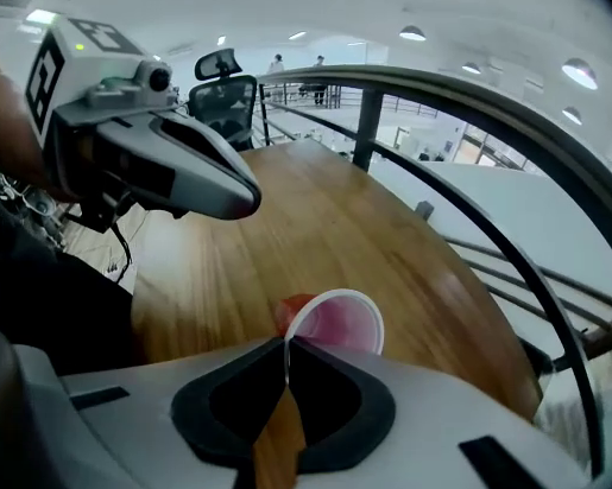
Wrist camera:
Question: Give me the depth of the red cup @ (338, 321). Give it in millimeters.
Answer: approx. 135 millimeters

Question: What's the straight distance from pixel (368, 176) over to pixel (422, 328), in millimeters?
Answer: approx. 440 millimeters

Question: which one is more distant pixel (368, 176) or pixel (326, 322)
Answer: pixel (368, 176)

Question: Let me check the distance from pixel (163, 307) to the red cup @ (338, 321). Give it in millimeters.
Answer: approx. 280 millimeters

